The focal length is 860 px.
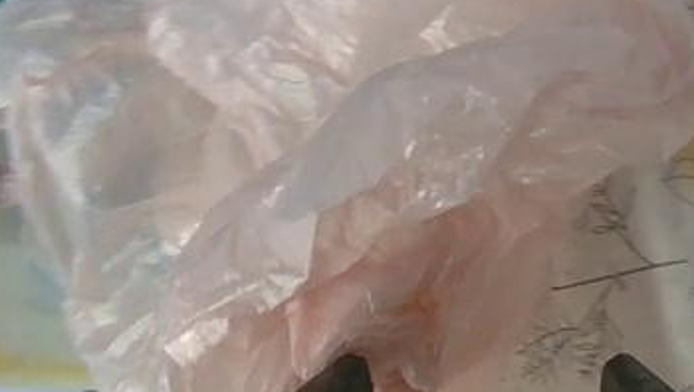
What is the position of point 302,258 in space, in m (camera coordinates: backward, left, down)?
(-0.157, 0.007, 0.011)

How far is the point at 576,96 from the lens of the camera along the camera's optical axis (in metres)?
0.146

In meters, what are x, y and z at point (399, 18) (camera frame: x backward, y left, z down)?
(-0.182, -0.012, -0.037)

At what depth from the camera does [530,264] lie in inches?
6.53

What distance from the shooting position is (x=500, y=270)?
0.164 m

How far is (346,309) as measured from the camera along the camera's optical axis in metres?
0.164

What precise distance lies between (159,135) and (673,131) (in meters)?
0.143

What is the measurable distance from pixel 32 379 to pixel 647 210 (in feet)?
1.251

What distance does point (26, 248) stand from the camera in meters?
0.483

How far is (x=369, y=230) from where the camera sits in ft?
0.501

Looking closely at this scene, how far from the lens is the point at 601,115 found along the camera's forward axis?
0.149 meters

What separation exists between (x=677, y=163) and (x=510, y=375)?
0.315 ft

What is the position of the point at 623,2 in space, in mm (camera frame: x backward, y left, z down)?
(-155, -51, -36)

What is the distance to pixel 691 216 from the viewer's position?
173 millimetres

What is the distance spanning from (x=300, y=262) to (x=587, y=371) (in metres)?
0.095

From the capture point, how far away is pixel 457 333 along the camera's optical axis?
0.555ft
